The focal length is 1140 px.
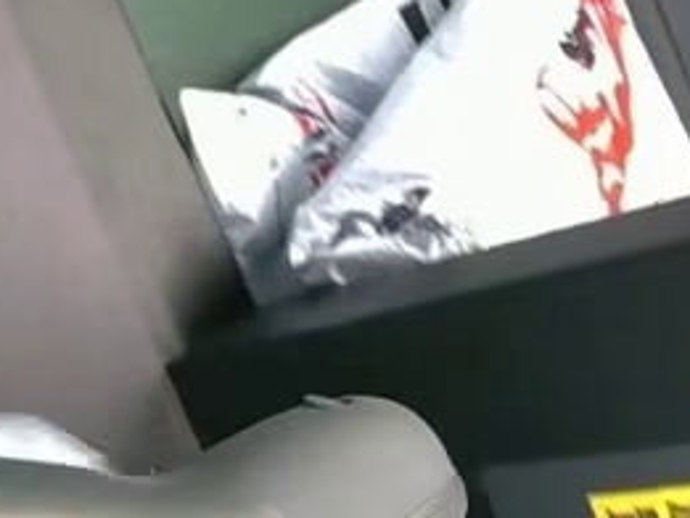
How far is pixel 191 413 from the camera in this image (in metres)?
0.354

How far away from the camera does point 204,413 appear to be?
351 millimetres

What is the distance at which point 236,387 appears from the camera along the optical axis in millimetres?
341

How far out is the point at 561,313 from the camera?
0.273 m

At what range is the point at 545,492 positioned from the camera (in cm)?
29.5

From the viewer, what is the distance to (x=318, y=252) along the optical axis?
0.358 metres

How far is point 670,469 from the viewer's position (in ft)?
0.892

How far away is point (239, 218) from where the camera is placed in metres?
0.389
